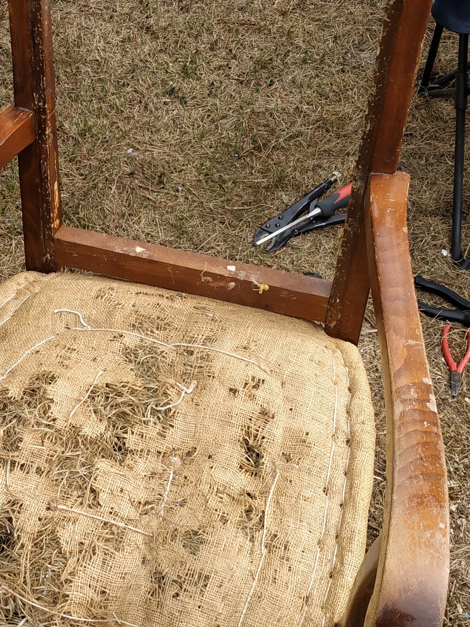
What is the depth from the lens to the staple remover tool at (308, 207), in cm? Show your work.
Edges: (263, 250), (351, 187)
True size parallel to the image plane ≈ 33.8 cm
Size in the image = sqrt((351 - 263)^2 + (250 - 187)^2) = 108 px
Focal length ≈ 800 px
Depth = focal length * true size / size in the image = 800 * 33.8 / 108 = 250.4 cm
